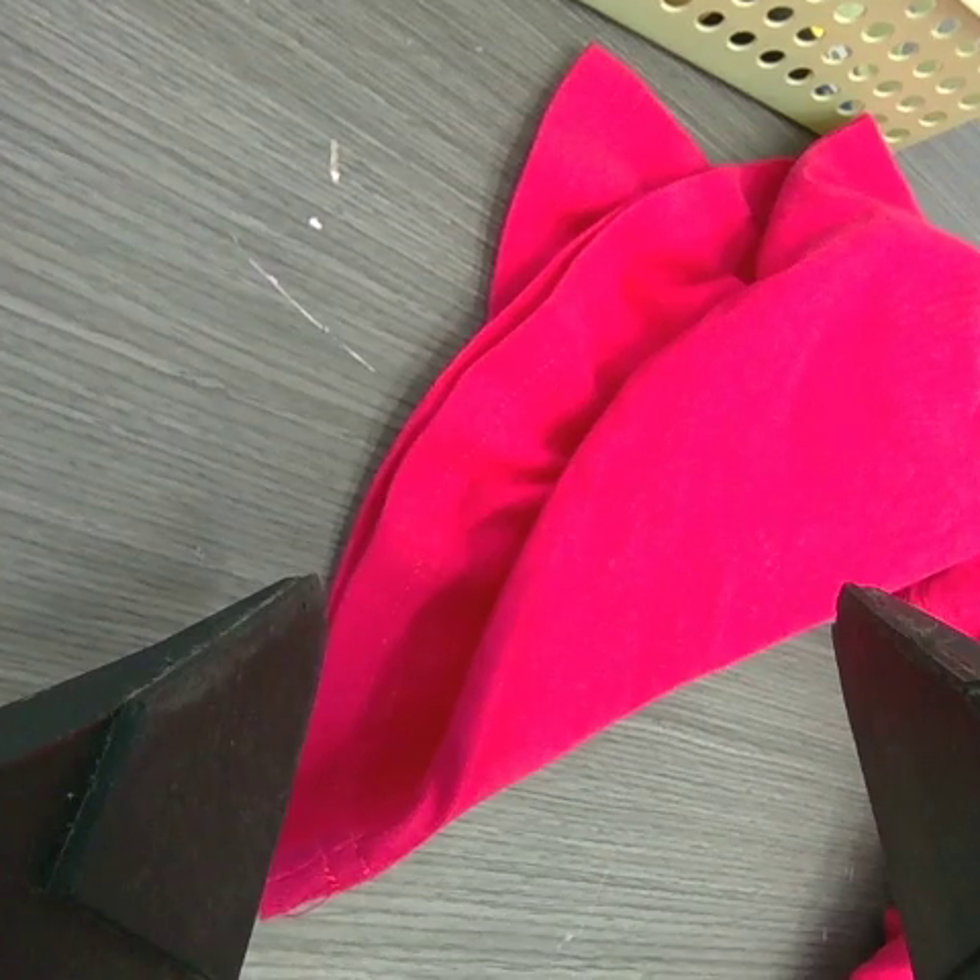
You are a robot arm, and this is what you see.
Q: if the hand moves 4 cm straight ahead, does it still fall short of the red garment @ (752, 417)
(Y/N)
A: Y
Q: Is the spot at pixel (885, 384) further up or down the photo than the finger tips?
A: up
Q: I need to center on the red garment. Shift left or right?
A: right
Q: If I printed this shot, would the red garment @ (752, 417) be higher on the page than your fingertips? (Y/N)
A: Y
